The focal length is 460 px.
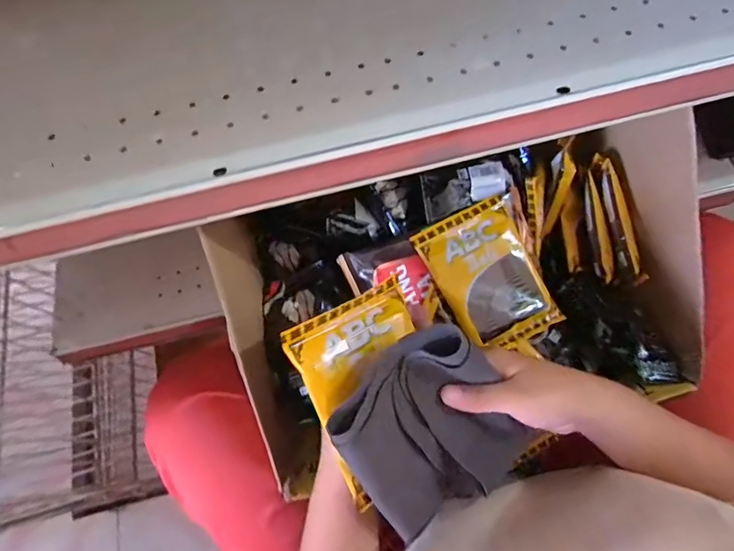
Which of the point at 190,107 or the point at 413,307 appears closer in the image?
the point at 190,107

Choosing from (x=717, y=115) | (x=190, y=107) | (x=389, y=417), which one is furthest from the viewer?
(x=717, y=115)

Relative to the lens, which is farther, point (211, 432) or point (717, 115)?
point (717, 115)

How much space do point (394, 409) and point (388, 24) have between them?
279mm

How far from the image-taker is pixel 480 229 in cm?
41.5

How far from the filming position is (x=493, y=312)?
1.349 ft

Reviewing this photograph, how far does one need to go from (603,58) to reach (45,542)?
4.696 ft

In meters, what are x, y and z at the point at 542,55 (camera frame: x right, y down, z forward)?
(0.127, -0.159, 0.314)

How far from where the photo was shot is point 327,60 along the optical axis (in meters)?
0.33

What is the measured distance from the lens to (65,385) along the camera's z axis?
105.6 centimetres

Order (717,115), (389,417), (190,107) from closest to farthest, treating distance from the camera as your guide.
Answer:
(389,417), (190,107), (717,115)

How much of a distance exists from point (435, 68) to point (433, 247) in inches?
6.10

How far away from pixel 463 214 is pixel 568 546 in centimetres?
26.4

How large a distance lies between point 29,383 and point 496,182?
1.01 meters

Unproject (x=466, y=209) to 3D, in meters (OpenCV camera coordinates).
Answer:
(0.095, -0.063, 0.424)

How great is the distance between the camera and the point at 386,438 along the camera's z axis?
0.29 metres

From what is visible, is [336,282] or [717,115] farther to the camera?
[717,115]

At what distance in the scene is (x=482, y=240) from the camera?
1.350 ft

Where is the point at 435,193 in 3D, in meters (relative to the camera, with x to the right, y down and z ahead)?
(0.066, -0.079, 0.429)

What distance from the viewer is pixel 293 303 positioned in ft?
1.47

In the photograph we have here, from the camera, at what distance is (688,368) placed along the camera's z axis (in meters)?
0.42

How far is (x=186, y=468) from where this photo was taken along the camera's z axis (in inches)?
18.13

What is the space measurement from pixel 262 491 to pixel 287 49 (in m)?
0.39
